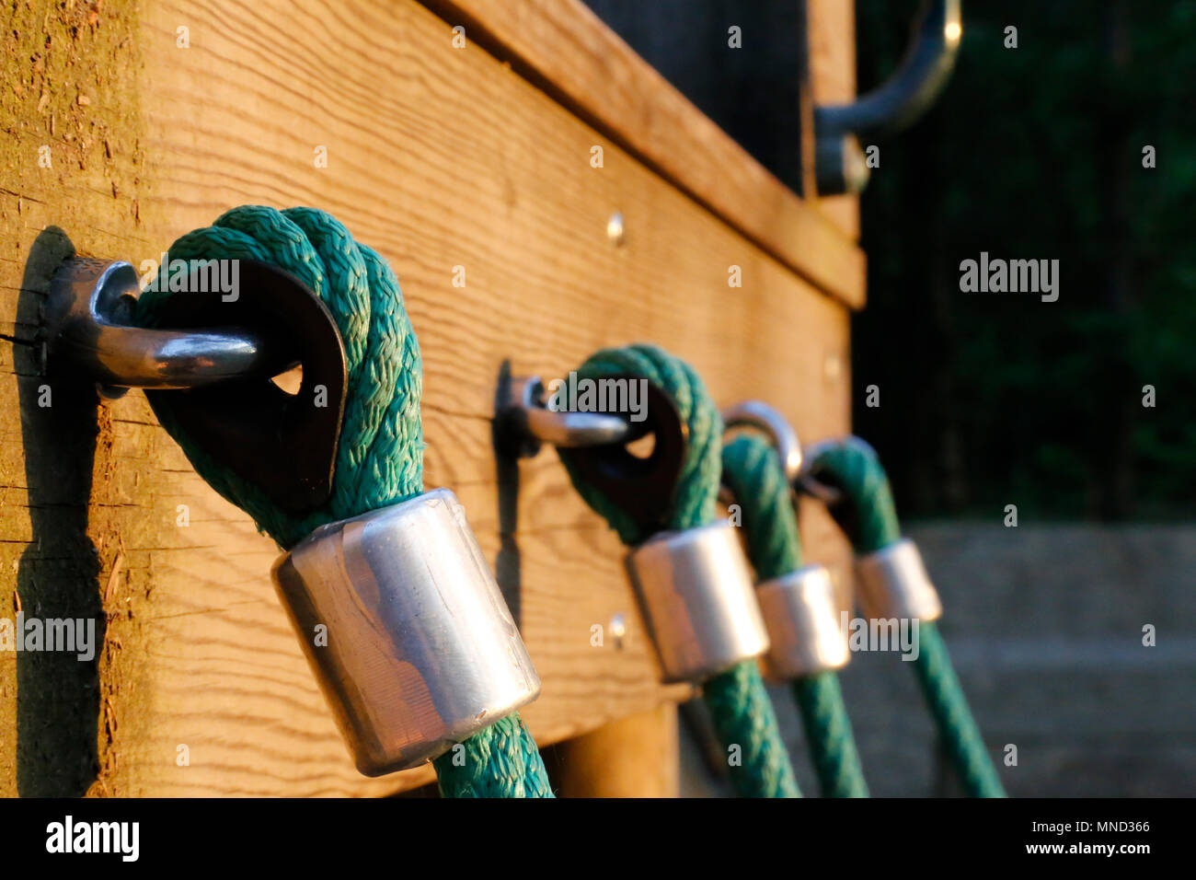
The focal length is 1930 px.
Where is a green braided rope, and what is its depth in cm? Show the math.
Pixel: (366, 417)
Edges: (256, 206), (505, 795)
Apparent size = √((505 - 256)² + (795 - 206)²) = 639 px
Actual size ≈ 9.8 cm
Distance = focal length × actual size / apparent size = 1930 × 9.8 / 639 = 29.6 cm
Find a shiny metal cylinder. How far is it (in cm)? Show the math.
Pixel: (405, 630)
Edges: (354, 517), (454, 740)
Apparent size = √((454 - 354)² + (740 - 517)²) = 244 px
Actual size ≈ 3.7 cm
Distance = focal length × actual size / apparent size = 1930 × 3.7 / 244 = 29.3 cm
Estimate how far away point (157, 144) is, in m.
0.312
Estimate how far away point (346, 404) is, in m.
0.293
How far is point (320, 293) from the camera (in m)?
0.291
